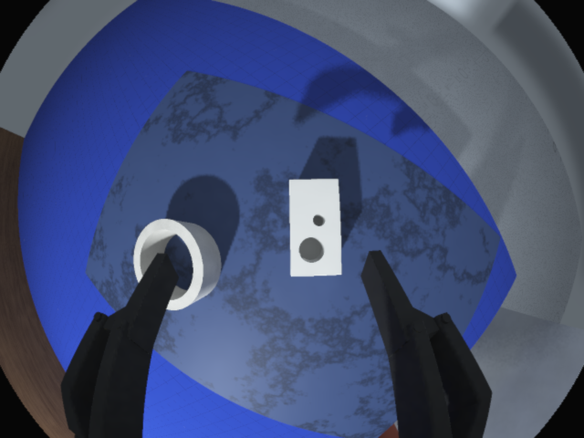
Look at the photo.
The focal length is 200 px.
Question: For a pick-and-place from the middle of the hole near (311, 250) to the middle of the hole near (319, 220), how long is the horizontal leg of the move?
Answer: Approximately 2.6 centimetres

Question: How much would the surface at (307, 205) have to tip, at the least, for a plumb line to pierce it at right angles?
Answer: Approximately 0°

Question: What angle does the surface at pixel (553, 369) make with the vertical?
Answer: Approximately 0°

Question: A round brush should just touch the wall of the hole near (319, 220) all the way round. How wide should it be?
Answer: Approximately 1.1 centimetres

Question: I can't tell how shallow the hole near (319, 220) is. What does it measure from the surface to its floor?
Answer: Approximately 1.7 centimetres

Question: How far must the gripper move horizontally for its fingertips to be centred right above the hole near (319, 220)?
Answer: Approximately 4.7 centimetres

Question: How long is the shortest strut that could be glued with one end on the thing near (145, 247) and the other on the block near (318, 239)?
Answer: Approximately 8.5 centimetres

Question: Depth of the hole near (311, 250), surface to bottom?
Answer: Approximately 2.4 centimetres

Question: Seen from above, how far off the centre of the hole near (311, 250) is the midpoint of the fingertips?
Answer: Approximately 2.9 centimetres

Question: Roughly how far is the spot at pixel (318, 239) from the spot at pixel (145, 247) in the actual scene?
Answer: Approximately 19.3 centimetres

